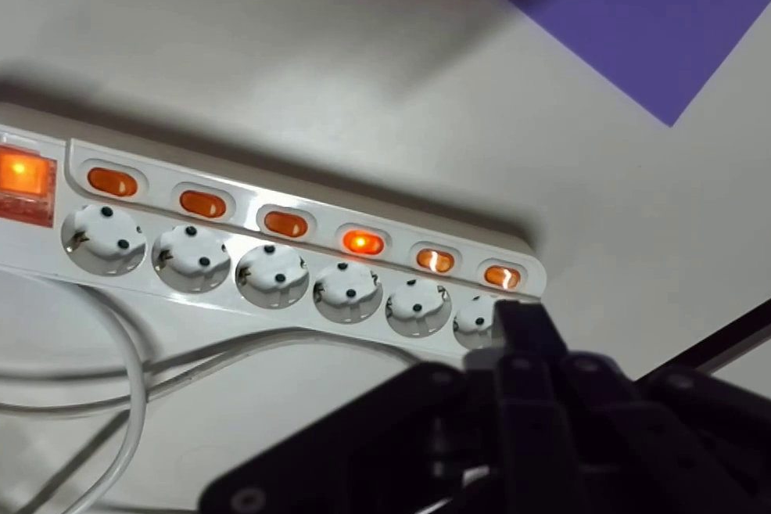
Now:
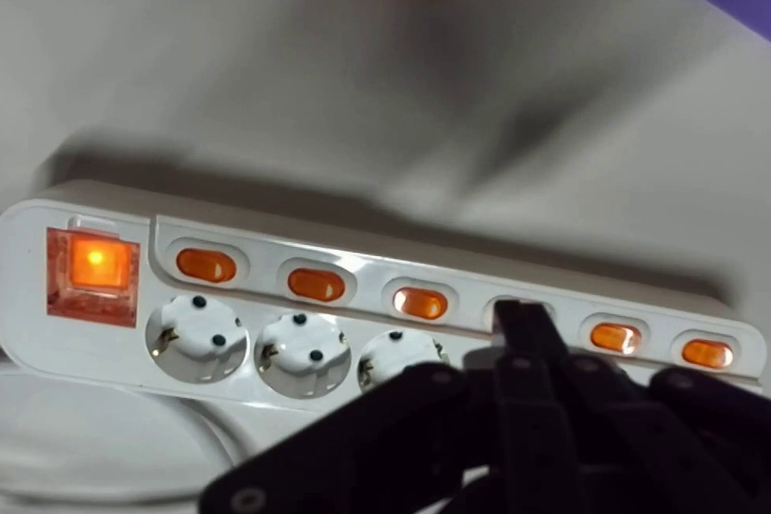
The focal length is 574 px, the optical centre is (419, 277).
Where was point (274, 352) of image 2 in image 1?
[169, 256]
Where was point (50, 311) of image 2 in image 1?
out of view
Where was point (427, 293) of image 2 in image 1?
[291, 217]
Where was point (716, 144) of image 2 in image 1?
[524, 120]
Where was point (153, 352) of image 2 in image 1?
[67, 249]
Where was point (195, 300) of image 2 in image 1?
[103, 210]
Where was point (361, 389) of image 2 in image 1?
[238, 289]
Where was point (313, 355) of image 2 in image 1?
[201, 261]
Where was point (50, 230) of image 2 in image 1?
out of view
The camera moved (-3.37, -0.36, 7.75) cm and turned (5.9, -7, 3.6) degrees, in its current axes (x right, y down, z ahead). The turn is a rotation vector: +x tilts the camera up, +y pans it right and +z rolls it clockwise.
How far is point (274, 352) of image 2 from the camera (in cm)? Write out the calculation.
In image 1: (169, 256)
Lens distortion: small
Without the rotation = (169, 256) rotated by (-5.9, 7, -3.6) degrees = (249, 328)
Parallax in x = 249 − 274 = -25 px
Pixels from centre = 249 − 419 = -170 px
Depth = (focal length × move right − pixels from centre × move ahead) / parallax = (574 × (-3.37) − (-170) × 7.75) / (-25) = (-1934.38 − (-1317.5)) / (-25) = -616.88 / (-25) = 24.7 cm
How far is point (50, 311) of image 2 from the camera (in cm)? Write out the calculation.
In image 1: out of view, so can't triangulate
Estimated depth ≈ 21.8 cm
